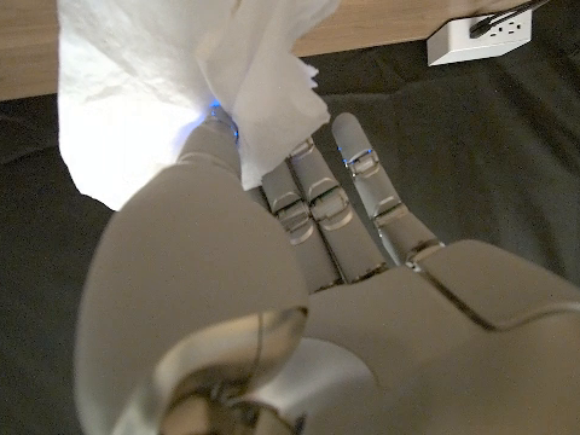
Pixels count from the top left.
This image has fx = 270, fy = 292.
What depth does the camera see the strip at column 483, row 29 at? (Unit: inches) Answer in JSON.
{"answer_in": 16.5}
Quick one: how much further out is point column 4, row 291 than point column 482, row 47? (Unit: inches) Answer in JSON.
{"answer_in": 6.0}
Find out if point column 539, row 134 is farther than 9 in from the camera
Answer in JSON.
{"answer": true}
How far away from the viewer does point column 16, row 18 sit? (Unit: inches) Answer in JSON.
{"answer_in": 11.6}
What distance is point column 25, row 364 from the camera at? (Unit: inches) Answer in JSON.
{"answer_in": 25.0}
